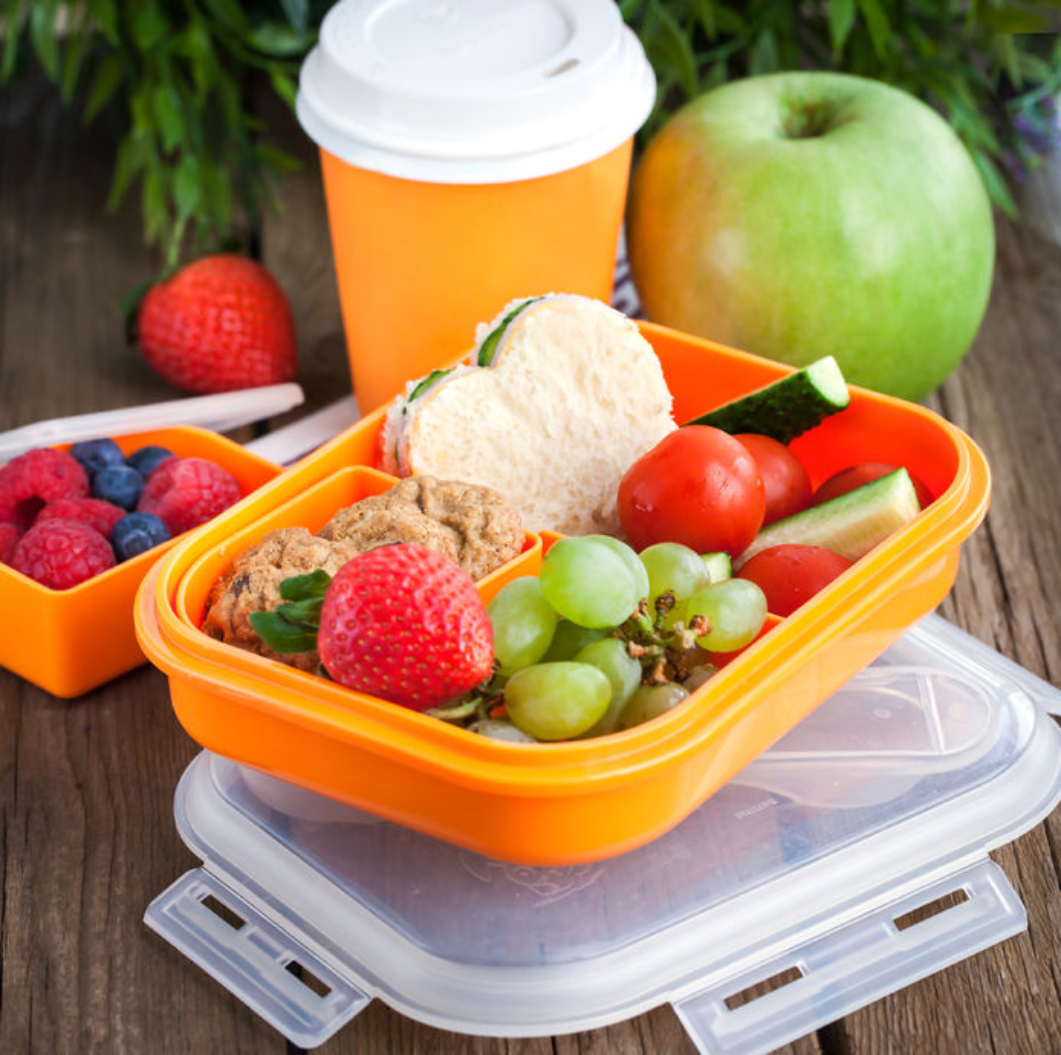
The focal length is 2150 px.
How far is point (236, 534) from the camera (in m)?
0.501
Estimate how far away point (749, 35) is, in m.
0.765
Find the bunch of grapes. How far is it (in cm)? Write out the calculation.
Position in the image: (606, 639)
Edge pixels: (434, 713), (749, 581)
Apparent span = √((749 − 434)² + (713 − 581)²) = 342 px
Physical span ≈ 7.3 cm
Depth = focal length × physical span / apparent span = 2150 × 7.3 / 342 = 45.9 cm
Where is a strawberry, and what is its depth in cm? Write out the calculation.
Position in the image: (389, 626)
Edge pixels: (254, 613), (493, 641)
Apparent span = √((493 − 254)² + (641 − 613)²) = 241 px
Physical span ≈ 4.9 cm
Depth = focal length × physical span / apparent span = 2150 × 4.9 / 241 = 43.7 cm
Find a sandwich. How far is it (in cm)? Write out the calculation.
Position in the image: (538, 413)
Edge pixels: (379, 450), (664, 386)
Apparent span = √((664 − 379)² + (450 − 386)²) = 292 px
Physical span ≈ 7.5 cm
Depth = focal length × physical span / apparent span = 2150 × 7.5 / 292 = 55.2 cm
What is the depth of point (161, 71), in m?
0.721
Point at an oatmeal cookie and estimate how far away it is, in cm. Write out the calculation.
Position in the image: (434, 522)
Edge pixels: (335, 514), (522, 529)
Apparent span = √((522 − 335)² + (529 − 514)²) = 188 px
Physical span ≈ 4.3 cm
Depth = focal length × physical span / apparent span = 2150 × 4.3 / 188 = 49.2 cm
